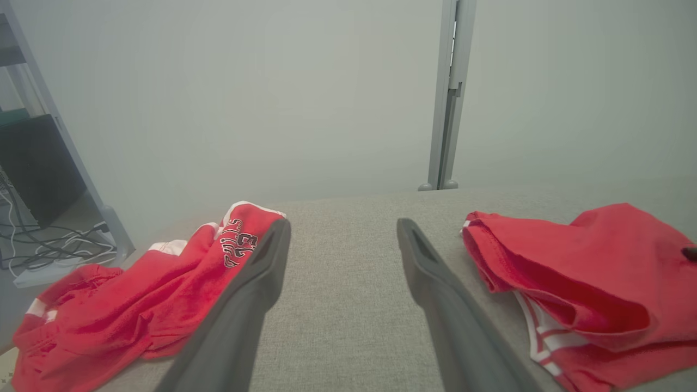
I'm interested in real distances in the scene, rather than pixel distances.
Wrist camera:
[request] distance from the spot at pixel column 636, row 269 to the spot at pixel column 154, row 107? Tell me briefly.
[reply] ~87 centimetres
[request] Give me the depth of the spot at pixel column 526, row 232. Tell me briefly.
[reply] 23 centimetres or so.
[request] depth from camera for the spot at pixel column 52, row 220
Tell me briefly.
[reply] Roughly 125 centimetres from the viewpoint.
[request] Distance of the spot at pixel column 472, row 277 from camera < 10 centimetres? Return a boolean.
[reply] false
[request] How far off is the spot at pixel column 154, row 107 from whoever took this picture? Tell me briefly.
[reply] I'd say 65 centimetres.
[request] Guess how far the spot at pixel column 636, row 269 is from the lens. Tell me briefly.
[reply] The depth is 17 centimetres.
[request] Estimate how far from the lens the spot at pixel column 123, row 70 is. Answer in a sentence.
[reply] The spot at pixel column 123, row 70 sits about 60 centimetres away.
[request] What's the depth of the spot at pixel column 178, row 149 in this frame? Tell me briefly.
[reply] It's about 70 centimetres away.
